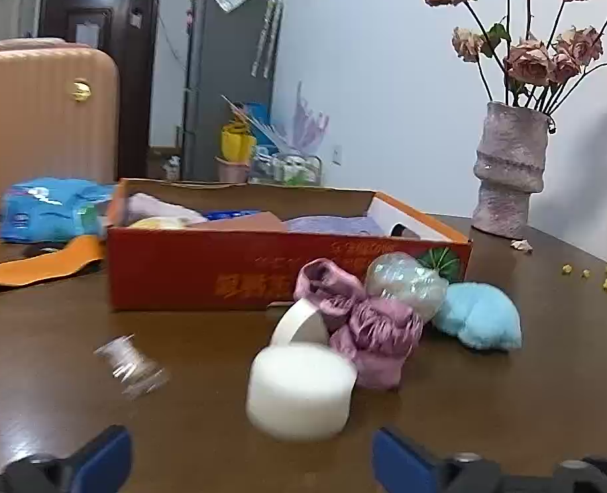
the white wedge-shaped foam puff seen at (297, 324) depth (from camera): 13.1 inches
the surface at (113, 456) camera depth: 4.4 inches
the crumpled mauve satin scrunchie seen at (366, 327) / the white wedge-shaped foam puff seen at (297, 324) distance: 1.8 inches
far object the crumpled mauve satin scrunchie seen at (366, 327) vs the open orange cardboard box seen at (190, 281): The open orange cardboard box
